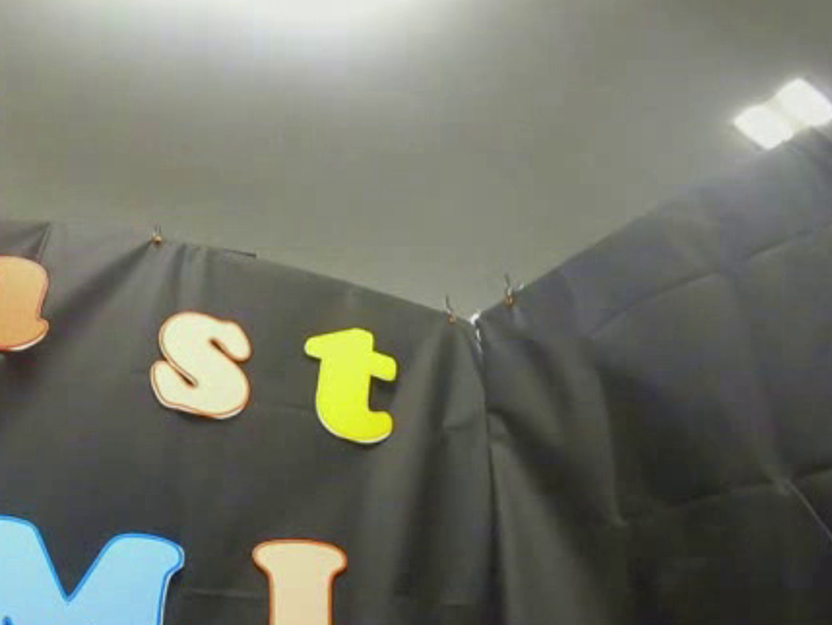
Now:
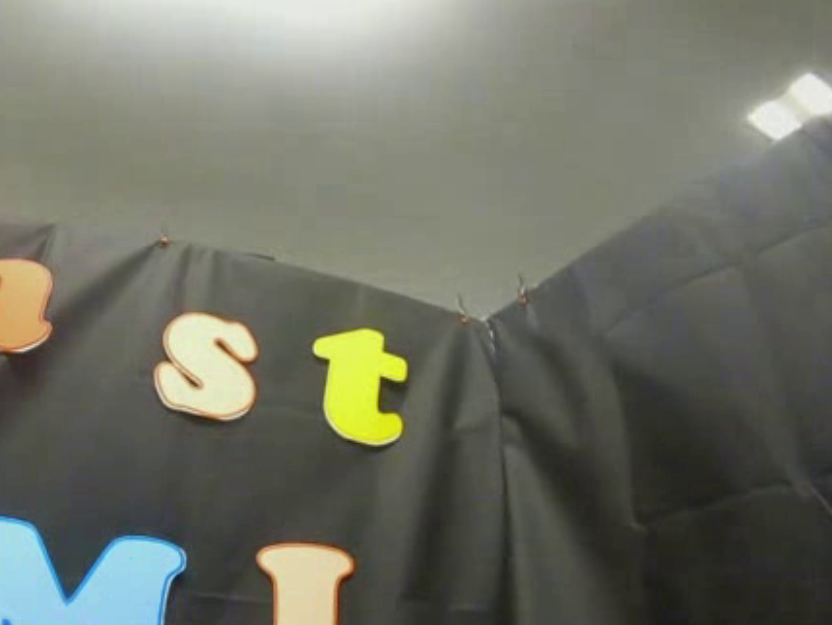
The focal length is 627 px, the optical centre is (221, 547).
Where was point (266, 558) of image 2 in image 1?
[262, 554]
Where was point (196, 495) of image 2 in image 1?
[193, 493]
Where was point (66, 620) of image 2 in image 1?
[67, 618]
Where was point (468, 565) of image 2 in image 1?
[458, 561]
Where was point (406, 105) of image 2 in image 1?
[394, 105]
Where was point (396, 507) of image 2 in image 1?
[387, 504]
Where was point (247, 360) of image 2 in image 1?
[240, 358]
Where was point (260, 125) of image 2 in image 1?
[248, 123]
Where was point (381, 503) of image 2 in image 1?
[372, 500]
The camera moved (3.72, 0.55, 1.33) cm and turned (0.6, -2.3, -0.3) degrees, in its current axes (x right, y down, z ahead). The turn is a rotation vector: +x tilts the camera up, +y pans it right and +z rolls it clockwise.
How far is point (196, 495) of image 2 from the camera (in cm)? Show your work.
Match in image 1: (193, 493)
Lens distortion: small
Without the rotation = (193, 493) rotated by (-0.6, 2.3, 0.3) degrees = (218, 500)
Disparity in x = 218 - 196 = 22 px
Pixels from centre = 218 - 221 = -3 px
Depth = (focal length × move right - pixels from centre × move ahead) / disparity = (627 × 3.72 - (-3) × 1.33) / 22 = (2332.44 - (-3.99)) / 22 = 2336.43 / 22 = 106.2 cm
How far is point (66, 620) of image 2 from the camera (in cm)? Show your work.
Match in image 1: (67, 618)
Lens distortion: too large to triangulate
Depth ≈ 92.1 cm
